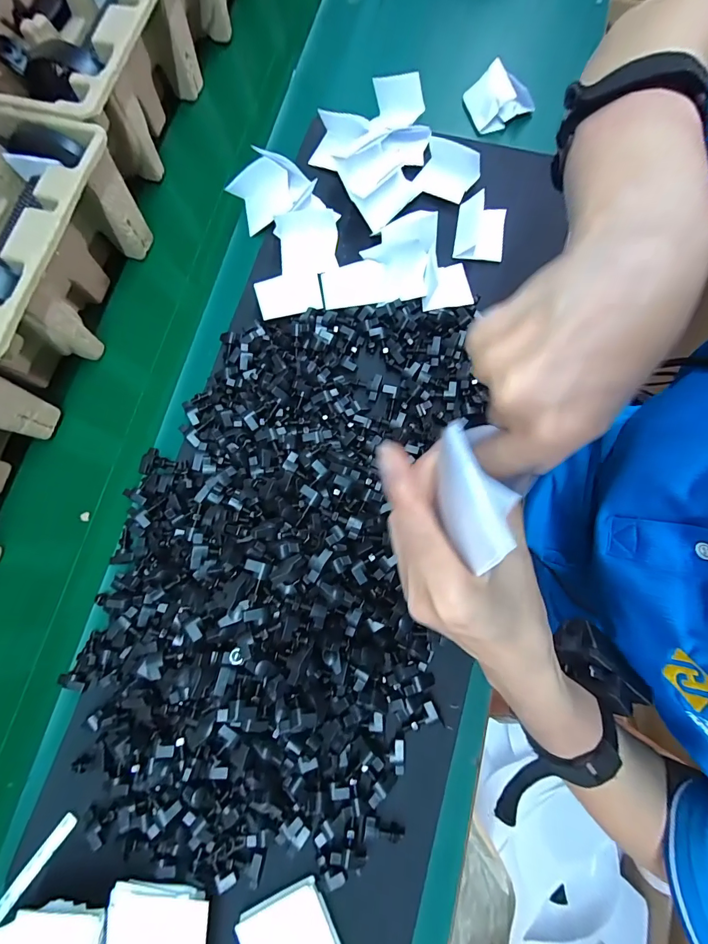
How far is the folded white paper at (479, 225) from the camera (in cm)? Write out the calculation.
Endpoints: (482, 188), (482, 261)
True size ≈ 7.4 cm
Size in the image = 261 - 188 = 73 px
Focal length ≈ 390 px
Distance from the camera = focal length · true size / size in the image = 390 · 7.4 / 73 = 39.5 cm
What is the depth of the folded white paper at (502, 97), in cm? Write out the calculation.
Endpoints: (496, 57), (527, 114)
True size ≈ 7.2 cm
Size in the image = √((527 - 496)² + (114 - 57)²) = 65 px
Distance from the camera = focal length · true size / size in the image = 390 · 7.2 / 65 = 43.2 cm
